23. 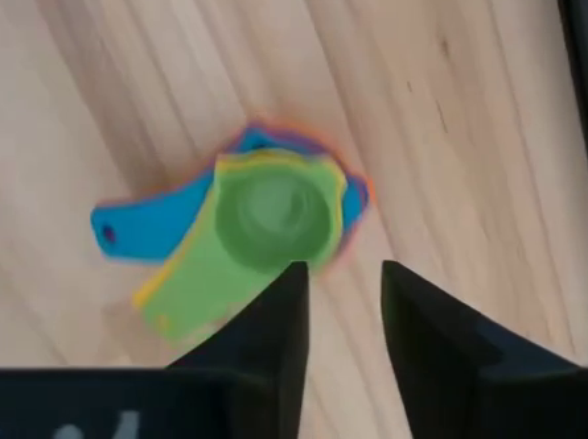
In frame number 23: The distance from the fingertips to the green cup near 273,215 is 4.1 inches.
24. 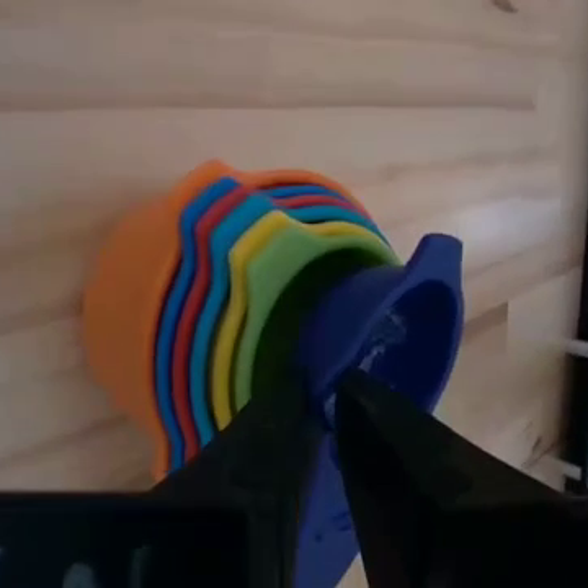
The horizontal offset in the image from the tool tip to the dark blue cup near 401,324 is 0.8 inches to the right.
